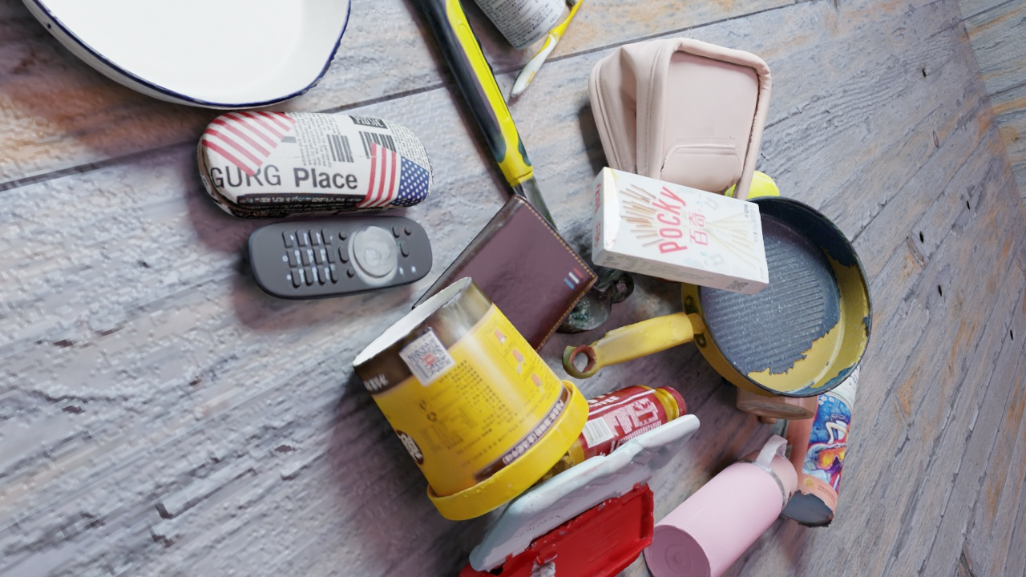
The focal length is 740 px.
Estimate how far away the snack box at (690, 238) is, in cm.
64.2
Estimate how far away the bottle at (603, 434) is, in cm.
60.1
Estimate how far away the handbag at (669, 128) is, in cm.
73.1
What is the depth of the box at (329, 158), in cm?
47.5
